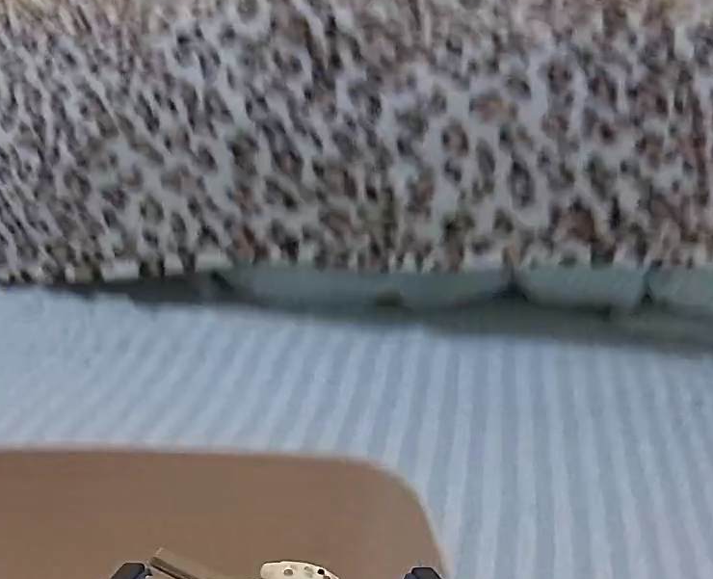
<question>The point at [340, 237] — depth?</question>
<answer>66.5 cm</answer>
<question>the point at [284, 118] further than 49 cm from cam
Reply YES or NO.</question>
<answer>YES</answer>
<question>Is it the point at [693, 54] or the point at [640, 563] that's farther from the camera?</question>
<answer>The point at [693, 54]</answer>
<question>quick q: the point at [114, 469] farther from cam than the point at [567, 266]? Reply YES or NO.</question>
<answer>NO</answer>
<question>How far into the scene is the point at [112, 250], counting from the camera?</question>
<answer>69.7 cm</answer>
